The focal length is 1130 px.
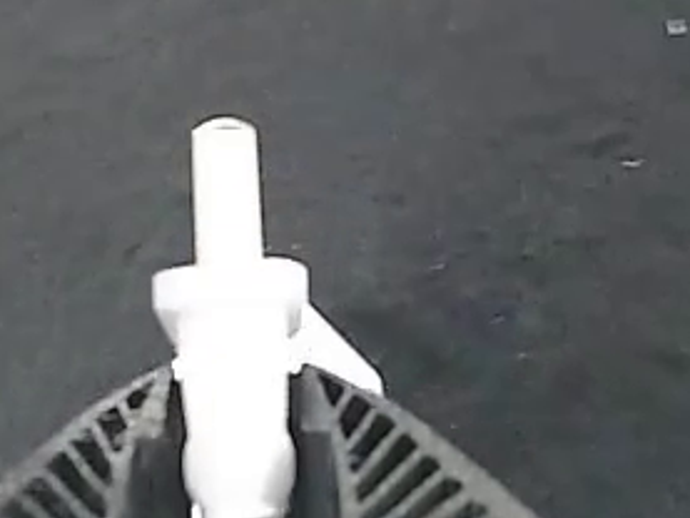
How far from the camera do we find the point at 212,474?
11.8 centimetres

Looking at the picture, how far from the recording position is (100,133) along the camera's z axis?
0.823 ft

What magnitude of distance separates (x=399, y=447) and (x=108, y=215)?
14.2 centimetres

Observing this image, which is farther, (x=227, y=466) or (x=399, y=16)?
(x=399, y=16)

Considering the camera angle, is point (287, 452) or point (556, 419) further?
point (556, 419)

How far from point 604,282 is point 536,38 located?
63mm

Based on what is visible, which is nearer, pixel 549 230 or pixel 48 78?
pixel 549 230

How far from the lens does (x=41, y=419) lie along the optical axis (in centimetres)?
22.0

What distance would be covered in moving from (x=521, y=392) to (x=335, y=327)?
0.04m

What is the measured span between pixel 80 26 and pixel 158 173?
4.7 centimetres

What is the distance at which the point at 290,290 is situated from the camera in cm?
12.2

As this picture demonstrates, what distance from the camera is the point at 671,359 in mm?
220

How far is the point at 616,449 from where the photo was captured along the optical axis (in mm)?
213

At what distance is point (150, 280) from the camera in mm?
233

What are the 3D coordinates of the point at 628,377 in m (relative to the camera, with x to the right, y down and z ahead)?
(0.055, 0.023, 0.219)

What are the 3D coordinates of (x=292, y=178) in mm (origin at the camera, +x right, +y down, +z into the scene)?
(-11, -17, 243)

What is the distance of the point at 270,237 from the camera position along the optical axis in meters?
0.24

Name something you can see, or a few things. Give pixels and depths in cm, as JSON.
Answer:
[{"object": "small white plug", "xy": [225, 394], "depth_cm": 11.9}]
